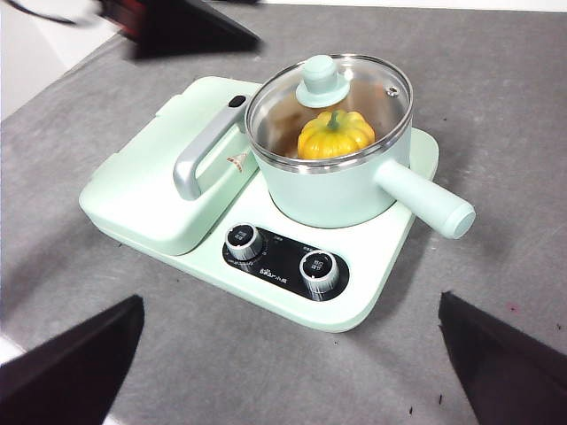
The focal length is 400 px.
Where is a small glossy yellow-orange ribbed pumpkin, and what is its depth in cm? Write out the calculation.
Position in the image: (337, 133)
Opposite edges: (299, 138), (371, 129)
Size in pixels = √((371 − 299)² + (138 − 129)²) = 73 px
Actual size ≈ 7.4 cm
Depth = focal length × actual size / size in pixels = 400 × 7.4 / 73 = 40.5 cm
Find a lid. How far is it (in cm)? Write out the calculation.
Position in the image: (365, 84)
Opposite edges: (250, 138), (410, 85)
Size in pixels = √((410 − 250)² + (138 − 85)²) = 169 px
Actual size ≈ 15.3 cm
Depth = focal length × actual size / size in pixels = 400 × 15.3 / 169 = 36.2 cm
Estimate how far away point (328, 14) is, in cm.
78.9
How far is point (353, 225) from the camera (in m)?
0.390
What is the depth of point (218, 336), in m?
0.408
